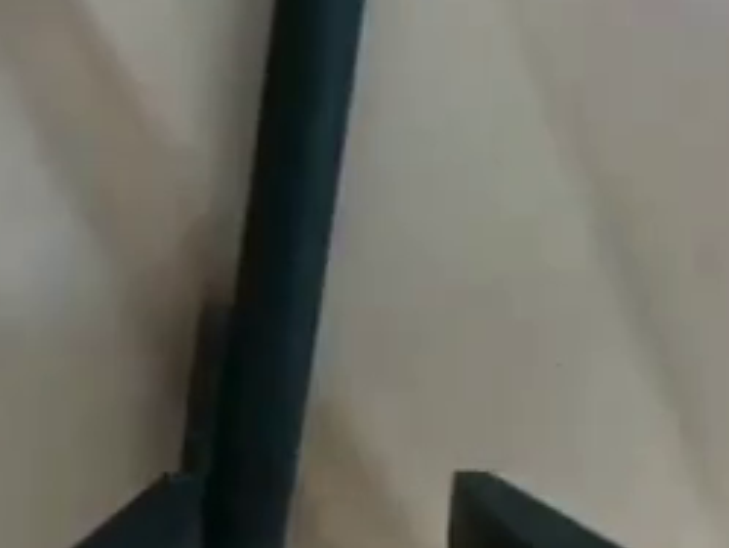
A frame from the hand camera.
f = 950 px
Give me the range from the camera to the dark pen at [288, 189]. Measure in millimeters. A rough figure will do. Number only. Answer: 115
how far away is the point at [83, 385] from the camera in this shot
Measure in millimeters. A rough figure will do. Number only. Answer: 116
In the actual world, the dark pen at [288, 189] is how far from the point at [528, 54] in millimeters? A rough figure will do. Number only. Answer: 35
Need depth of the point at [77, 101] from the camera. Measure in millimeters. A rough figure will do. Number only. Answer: 114
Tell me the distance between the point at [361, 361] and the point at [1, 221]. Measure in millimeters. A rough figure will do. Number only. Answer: 48
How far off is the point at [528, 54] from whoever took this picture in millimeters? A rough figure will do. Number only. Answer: 123
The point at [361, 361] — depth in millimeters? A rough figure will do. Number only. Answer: 122
